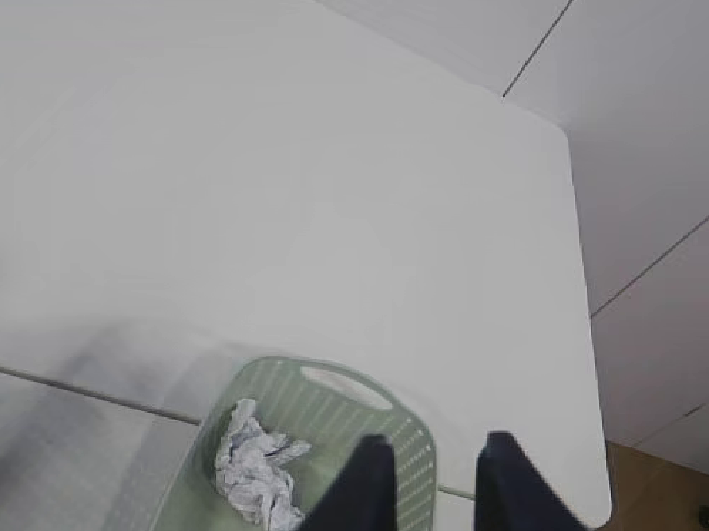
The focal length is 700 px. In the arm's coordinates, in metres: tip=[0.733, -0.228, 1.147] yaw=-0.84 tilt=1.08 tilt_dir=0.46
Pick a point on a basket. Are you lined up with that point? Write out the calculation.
Basket: at (410, 464)
Where the gripper would land if lowered vertically: below the picture
Offset right in the picture: about 0.151 m
Offset up in the picture: about 0.131 m
Picture right, in the arm's axes = (cos(yaw), sin(yaw)) = (cos(-0.84), sin(-0.84)) = (0.667, -0.745)
Picture up, in the arm's axes = (-sin(yaw), cos(yaw)) = (0.745, 0.667)
Move = offset right * picture right + offset up * picture up = 0.151 * (0.667, -0.745) + 0.131 * (0.745, 0.667) = (0.198, -0.025) m
Goal = tip + move = (0.733, -0.228) + (0.198, -0.025) = (0.931, -0.253) m
Distance to move = sqrt(0.198^2 + (-0.025)^2) = 0.200 m
Lined up (within 0.02 m)? 0.200 >= 0.02, so no
